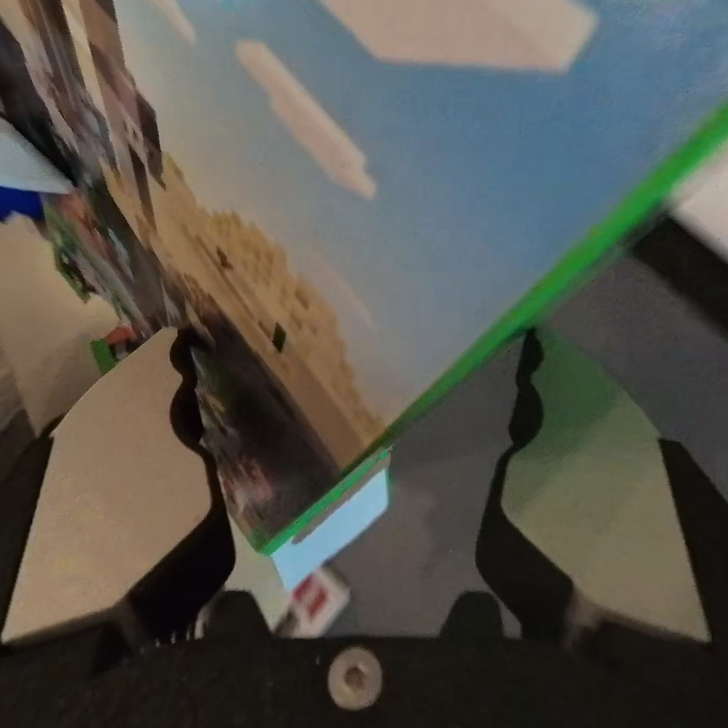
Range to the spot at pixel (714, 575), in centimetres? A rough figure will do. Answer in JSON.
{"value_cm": 7}
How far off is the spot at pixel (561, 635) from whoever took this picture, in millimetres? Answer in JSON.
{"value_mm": 66}
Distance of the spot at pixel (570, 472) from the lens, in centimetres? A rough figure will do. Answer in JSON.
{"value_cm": 8}
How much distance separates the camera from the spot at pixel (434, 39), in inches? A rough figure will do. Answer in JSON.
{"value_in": 2}
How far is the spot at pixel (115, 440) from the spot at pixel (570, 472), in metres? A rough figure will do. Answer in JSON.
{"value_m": 0.08}
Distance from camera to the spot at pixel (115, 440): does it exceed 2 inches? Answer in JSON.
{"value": true}
